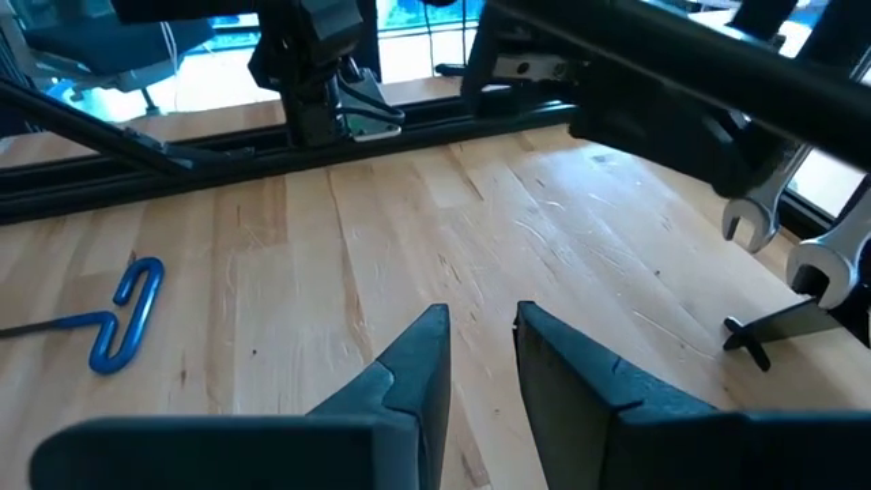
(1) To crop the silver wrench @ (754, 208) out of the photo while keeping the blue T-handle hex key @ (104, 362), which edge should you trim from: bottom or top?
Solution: top
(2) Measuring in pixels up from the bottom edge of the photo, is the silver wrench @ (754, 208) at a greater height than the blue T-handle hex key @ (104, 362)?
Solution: yes
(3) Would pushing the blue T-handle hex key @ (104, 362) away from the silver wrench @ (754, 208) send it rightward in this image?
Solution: no
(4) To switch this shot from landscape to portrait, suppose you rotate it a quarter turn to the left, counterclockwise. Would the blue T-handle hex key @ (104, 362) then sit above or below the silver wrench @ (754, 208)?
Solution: below
